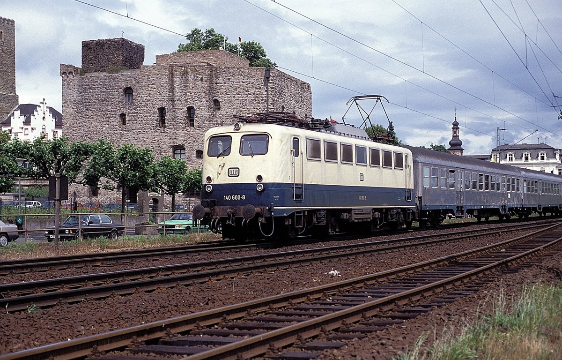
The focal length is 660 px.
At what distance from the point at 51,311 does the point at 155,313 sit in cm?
138

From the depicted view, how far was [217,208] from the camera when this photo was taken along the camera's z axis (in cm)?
1828

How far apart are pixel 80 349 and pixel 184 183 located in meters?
41.9

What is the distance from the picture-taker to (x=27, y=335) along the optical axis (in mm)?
7188

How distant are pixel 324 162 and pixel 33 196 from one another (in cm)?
3629

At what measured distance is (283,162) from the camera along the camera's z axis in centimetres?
1783

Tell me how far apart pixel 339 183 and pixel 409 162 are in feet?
20.5

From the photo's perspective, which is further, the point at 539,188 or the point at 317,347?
the point at 539,188

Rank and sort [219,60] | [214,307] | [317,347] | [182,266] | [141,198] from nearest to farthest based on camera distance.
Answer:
[317,347]
[214,307]
[182,266]
[141,198]
[219,60]

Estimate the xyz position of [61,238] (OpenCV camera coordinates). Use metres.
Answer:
(-8.89, 2.36, 26.77)

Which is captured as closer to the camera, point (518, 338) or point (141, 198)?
point (518, 338)

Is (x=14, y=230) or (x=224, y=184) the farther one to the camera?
(x=14, y=230)

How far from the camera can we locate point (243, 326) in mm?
7602

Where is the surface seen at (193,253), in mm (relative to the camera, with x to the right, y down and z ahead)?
(-2141, 1796, 16234)

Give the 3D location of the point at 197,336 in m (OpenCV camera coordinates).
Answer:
(-0.91, 1.70, 7.19)

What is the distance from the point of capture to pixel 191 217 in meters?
32.6

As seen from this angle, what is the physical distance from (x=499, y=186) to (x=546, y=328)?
3077 cm

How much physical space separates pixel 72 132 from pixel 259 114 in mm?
45343

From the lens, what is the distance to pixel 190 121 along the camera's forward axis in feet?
189

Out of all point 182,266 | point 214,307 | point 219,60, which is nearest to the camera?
point 214,307

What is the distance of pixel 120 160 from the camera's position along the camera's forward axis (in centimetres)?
4569

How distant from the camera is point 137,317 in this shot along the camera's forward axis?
326 inches

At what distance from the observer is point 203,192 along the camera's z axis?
18.9 metres
